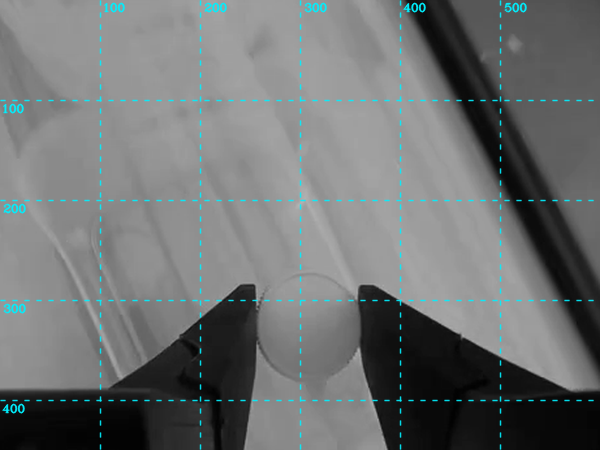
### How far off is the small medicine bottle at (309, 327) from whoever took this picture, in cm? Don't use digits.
eleven centimetres

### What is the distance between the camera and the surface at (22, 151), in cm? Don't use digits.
twenty-one centimetres

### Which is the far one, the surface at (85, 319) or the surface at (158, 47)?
the surface at (158, 47)

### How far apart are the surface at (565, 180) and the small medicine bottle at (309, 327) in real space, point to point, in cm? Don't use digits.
twenty-nine centimetres

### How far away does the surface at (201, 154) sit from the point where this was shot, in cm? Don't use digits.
twenty-four centimetres

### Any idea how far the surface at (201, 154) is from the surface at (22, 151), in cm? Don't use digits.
nine centimetres

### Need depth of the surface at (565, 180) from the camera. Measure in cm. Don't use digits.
thirty-two centimetres

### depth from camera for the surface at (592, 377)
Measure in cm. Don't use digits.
twenty-nine centimetres

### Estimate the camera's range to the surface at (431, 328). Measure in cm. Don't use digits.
eight centimetres

